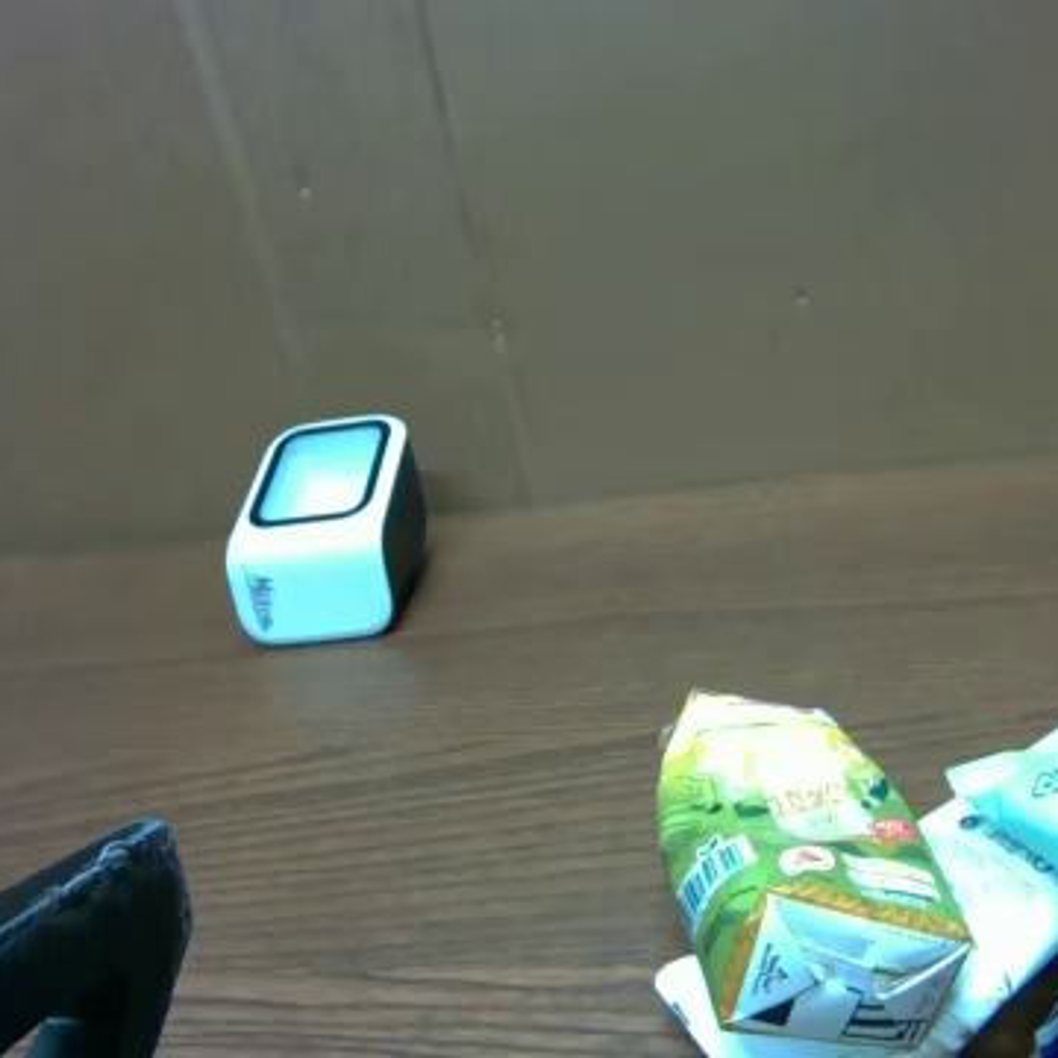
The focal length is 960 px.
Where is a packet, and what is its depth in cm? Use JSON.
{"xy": [821, 921], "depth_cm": 22.9}
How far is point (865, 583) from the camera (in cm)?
49.7
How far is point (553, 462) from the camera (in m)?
0.649
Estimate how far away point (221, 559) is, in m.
0.657
